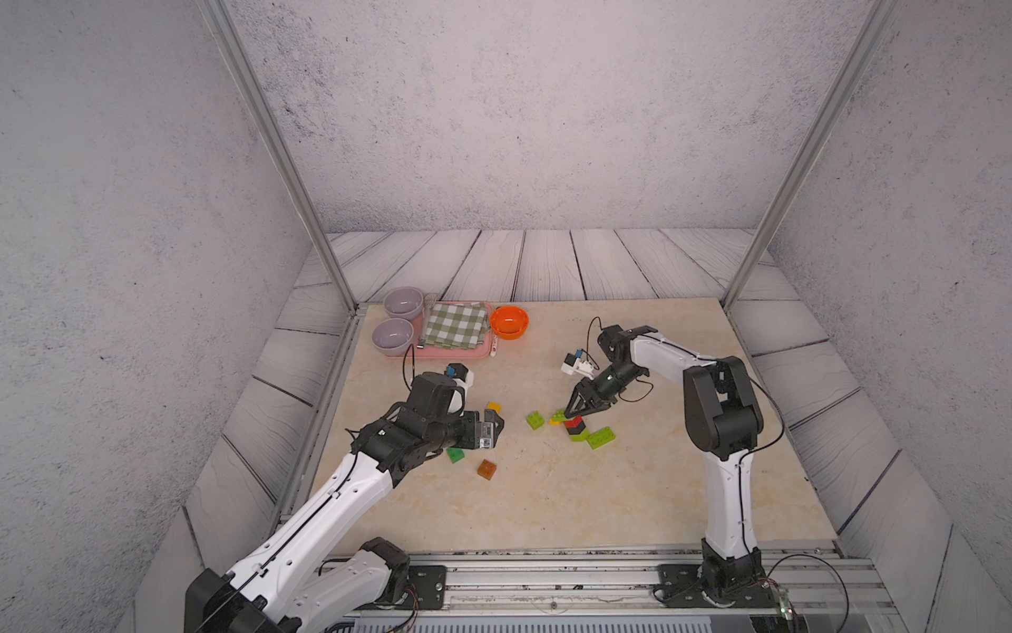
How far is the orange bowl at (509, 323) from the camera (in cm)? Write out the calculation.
Physical size ≈ 11.4 cm
Edge pixels: (489, 323), (529, 323)
Size in the image = 529 - 489 = 40 px
Focal length ≈ 400 px
Distance = focal length × physical size / size in the image = 400 × 11.4 / 40 = 114.0 cm
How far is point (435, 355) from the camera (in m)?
1.116
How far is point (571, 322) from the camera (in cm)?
119.5
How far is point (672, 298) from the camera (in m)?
1.269
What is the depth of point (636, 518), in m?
0.833
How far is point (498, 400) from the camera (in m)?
1.026
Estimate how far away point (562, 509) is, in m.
0.847
